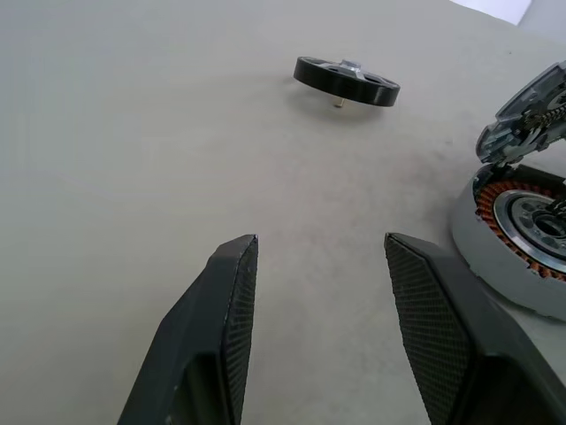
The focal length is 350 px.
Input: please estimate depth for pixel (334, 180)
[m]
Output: 0.213 m
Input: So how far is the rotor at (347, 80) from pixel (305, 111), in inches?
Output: 1.7 in
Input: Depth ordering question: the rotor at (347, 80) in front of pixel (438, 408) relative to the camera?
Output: no
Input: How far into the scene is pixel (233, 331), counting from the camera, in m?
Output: 0.066 m
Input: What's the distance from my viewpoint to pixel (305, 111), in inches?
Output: 10.5 in
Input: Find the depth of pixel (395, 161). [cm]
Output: 23.7 cm
